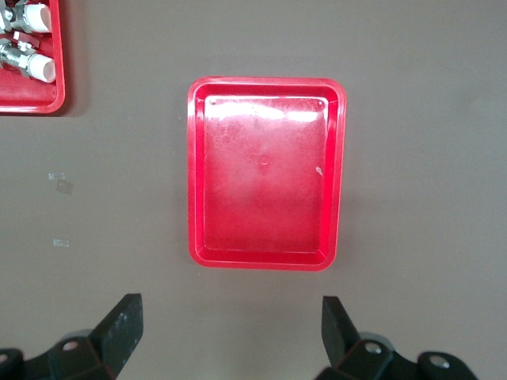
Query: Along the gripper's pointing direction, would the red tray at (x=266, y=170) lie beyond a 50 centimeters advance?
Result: No.
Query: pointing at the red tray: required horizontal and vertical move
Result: 3.4 centimeters right / 5.1 centimeters up.
